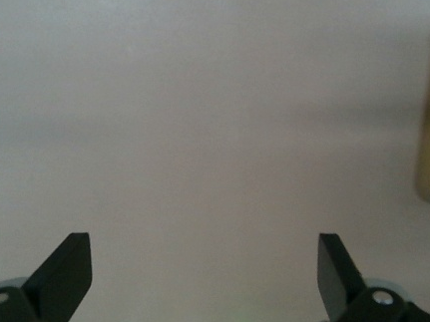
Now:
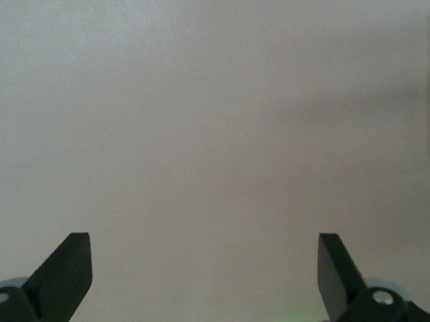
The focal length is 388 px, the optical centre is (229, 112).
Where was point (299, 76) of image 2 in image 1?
[275, 84]
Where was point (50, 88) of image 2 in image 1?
[2, 61]
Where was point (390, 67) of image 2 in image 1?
[377, 87]
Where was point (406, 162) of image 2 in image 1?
[380, 194]
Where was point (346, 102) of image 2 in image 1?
[323, 119]
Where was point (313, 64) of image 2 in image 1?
[292, 73]
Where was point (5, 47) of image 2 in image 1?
out of view
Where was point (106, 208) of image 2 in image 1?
[52, 198]
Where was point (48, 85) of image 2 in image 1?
[0, 58]
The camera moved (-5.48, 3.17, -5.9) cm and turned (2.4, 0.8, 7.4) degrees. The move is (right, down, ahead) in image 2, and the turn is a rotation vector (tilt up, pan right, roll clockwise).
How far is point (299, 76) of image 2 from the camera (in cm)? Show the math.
Match in image 1: (275, 84)
Lens distortion: small
Corrected for the turn = (275, 84) rotated by (-2.4, -0.8, -7.4) degrees = (266, 95)
Parallax in x = 266 − 299 = -33 px
Pixels from centre = 266 − 229 = 37 px
Depth = (focal length × move right − pixels from centre × move ahead) ÷ parallax = (388 × (-5.48) − 37 × (-5.9)) ÷ (-33) = (-2126.24 − (-218.3)) ÷ (-33) = -1907.94 ÷ (-33) = 57.8 cm
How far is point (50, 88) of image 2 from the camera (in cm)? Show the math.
Match in image 1: (2, 61)
Lens distortion: small
Corrected for the turn = (2, 61) rotated by (-2.4, -0.8, -7.4) degrees = (-8, 107)
Parallax in x = -8 − 50 = -58 px
Pixels from centre = -8 − 229 = -237 px
Depth = (focal length × move right − pixels from centre × move ahead) ÷ parallax = (388 × (-5.48) − (-237) × (-5.9)) ÷ (-58) = (-2126.24 − 1398.3) ÷ (-58) = -3524.54 ÷ (-58) = 60.8 cm
